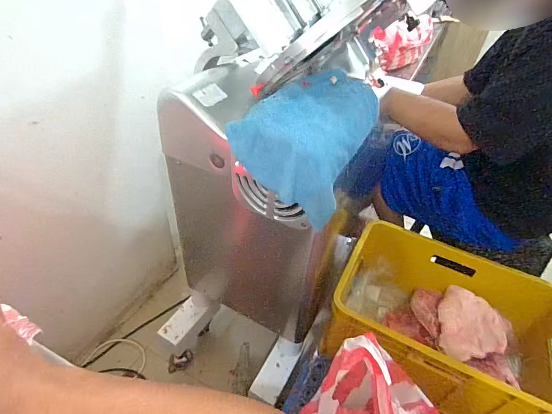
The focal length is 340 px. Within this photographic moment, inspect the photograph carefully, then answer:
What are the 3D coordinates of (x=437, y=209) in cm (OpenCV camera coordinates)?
(51.4, 0.6, 107.0)

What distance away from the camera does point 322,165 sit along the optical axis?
0.453 meters

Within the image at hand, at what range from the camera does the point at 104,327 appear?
115.2cm

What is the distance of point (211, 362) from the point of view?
45.08 inches

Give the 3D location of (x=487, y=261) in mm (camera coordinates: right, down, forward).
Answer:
(601, 155, 957)

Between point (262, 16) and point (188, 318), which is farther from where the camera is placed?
point (188, 318)

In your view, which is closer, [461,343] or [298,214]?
[298,214]

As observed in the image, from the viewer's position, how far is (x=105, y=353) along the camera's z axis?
1.156m

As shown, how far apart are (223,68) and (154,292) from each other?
0.934m

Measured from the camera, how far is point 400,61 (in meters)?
1.176

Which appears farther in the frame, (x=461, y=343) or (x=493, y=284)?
(x=493, y=284)

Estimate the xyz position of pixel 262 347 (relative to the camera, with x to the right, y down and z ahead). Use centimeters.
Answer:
(-4.5, 48.6, 116.6)

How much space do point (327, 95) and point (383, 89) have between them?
18.4cm

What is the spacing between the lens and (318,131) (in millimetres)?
482

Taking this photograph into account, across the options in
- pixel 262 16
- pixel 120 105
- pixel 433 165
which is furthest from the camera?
pixel 433 165

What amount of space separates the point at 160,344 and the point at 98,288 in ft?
0.986

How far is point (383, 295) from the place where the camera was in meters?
1.057

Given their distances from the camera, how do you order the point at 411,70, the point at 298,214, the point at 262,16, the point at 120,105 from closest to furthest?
1. the point at 298,214
2. the point at 262,16
3. the point at 120,105
4. the point at 411,70

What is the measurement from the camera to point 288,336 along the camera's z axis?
39.50 inches

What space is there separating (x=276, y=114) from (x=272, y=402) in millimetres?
788

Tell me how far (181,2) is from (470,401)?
1.165 metres

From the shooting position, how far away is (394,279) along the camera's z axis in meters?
1.073

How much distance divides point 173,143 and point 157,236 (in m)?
0.684
